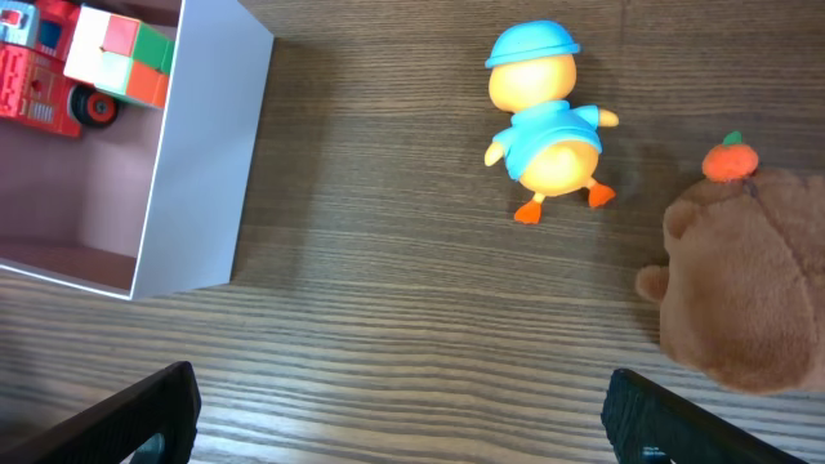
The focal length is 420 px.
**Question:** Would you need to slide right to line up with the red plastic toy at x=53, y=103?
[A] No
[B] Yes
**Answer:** A

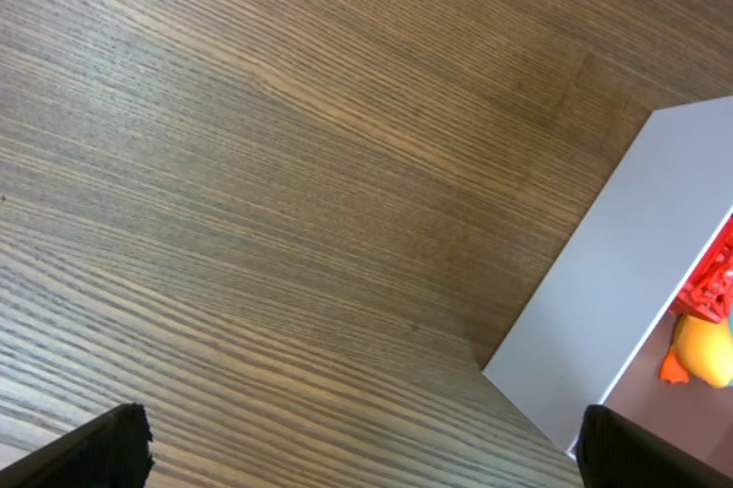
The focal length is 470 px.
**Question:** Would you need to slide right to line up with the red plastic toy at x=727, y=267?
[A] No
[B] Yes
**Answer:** B

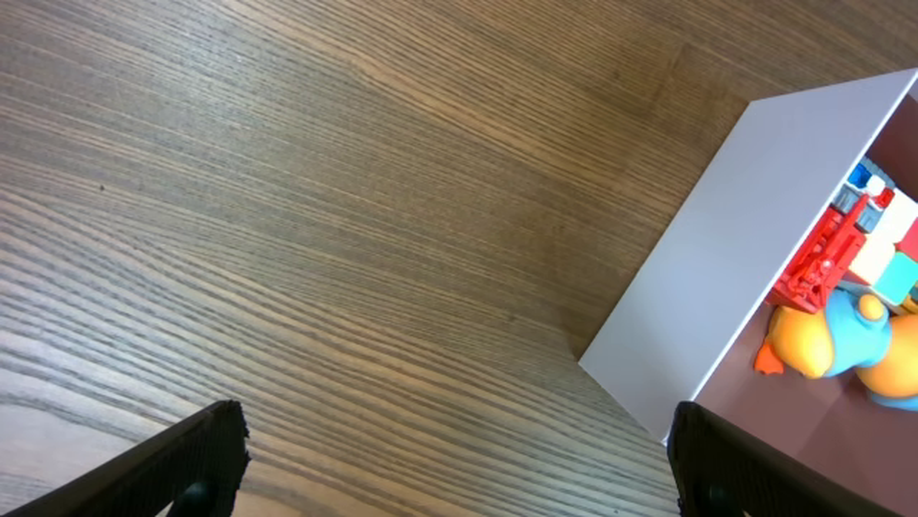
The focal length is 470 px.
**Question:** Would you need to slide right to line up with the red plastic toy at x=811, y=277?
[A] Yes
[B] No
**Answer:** A

